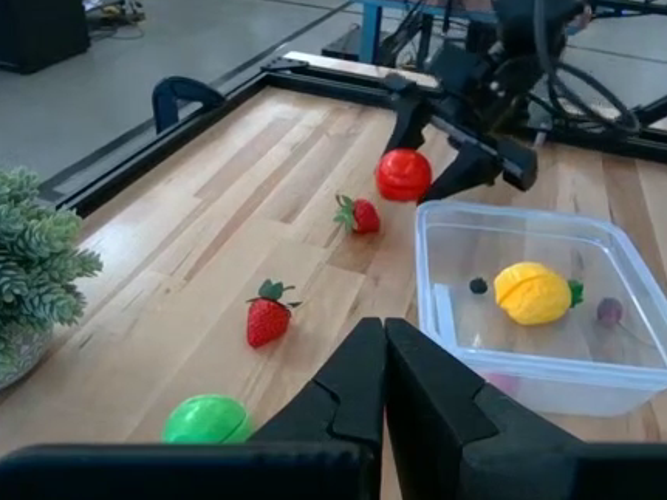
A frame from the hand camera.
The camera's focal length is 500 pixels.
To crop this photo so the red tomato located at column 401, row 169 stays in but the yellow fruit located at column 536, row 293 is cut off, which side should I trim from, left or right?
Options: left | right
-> right
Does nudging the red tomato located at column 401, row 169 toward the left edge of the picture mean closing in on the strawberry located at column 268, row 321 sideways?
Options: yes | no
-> yes
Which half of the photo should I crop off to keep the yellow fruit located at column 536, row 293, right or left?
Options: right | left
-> left
